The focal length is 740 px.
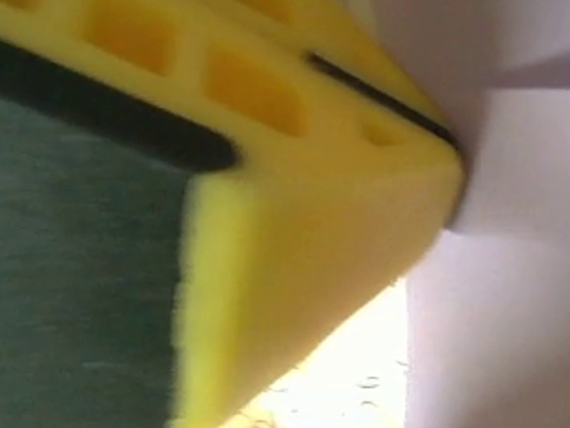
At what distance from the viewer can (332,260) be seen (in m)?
0.071

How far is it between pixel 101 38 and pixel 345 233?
27mm

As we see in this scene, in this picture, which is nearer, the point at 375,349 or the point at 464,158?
the point at 464,158

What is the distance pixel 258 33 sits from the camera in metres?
0.075

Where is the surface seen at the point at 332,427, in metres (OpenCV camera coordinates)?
(0.008, 0.037, 0.128)

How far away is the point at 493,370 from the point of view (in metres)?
0.092

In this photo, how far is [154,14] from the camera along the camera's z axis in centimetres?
6.7

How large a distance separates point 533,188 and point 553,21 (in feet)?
0.059

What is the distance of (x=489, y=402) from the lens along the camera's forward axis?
9.4cm

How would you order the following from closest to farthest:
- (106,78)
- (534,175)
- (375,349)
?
1. (106,78)
2. (534,175)
3. (375,349)

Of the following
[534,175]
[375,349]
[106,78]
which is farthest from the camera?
[375,349]

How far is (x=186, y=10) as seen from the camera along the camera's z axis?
0.227ft

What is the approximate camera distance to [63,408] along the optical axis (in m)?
0.071

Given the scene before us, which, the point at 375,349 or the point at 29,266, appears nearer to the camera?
the point at 29,266

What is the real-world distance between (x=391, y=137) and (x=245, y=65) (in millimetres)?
17

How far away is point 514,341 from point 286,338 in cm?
3.1

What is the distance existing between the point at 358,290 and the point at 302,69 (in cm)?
2.4

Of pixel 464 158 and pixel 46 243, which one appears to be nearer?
pixel 46 243

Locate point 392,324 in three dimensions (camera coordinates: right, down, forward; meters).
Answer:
(0.016, 0.016, 0.106)

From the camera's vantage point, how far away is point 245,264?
6.1 centimetres

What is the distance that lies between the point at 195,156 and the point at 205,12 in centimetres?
2.1

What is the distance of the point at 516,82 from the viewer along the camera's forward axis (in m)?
0.077

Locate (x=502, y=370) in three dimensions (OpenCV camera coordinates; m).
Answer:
(0.027, 0.020, 0.090)
